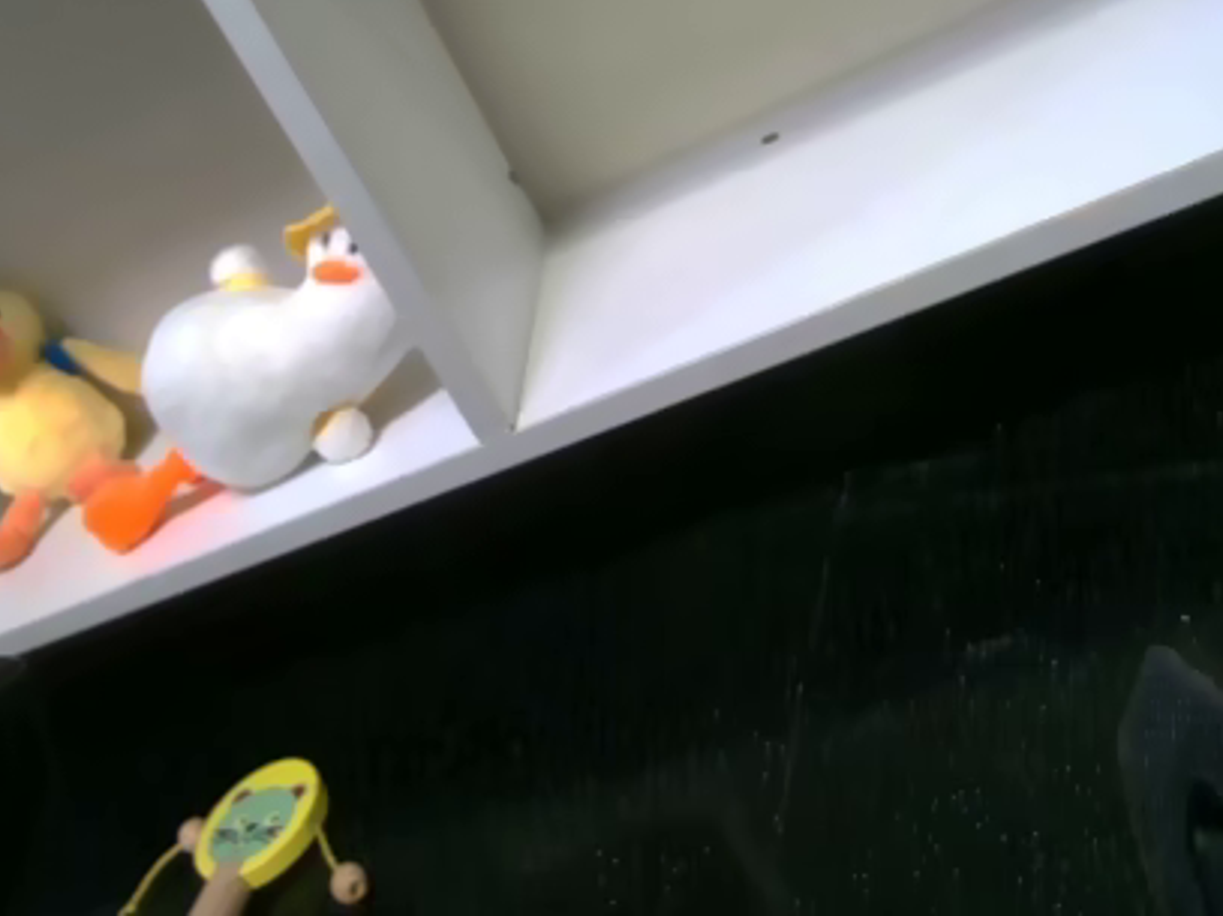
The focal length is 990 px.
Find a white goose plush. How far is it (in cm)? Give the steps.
Position in the image: (268, 358)
Endpoints: (190, 298), (267, 481)
Size in pixels = √((267 − 190)² + (481 − 298)²) = 199 px
Real size ≈ 7.5 cm
Distance = focal length × real size ÷ size in pixels = 990 × 7.5 ÷ 199 = 37.3 cm
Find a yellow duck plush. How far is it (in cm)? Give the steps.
Position in the image: (34, 421)
Endpoints: (33, 307), (33, 542)
Size in pixels = 542 − 307 = 235 px
Real size ≈ 11.7 cm
Distance = focal length × real size ÷ size in pixels = 990 × 11.7 ÷ 235 = 49.3 cm
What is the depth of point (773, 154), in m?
0.418
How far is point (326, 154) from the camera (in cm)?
28.5
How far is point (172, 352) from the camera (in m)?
0.366
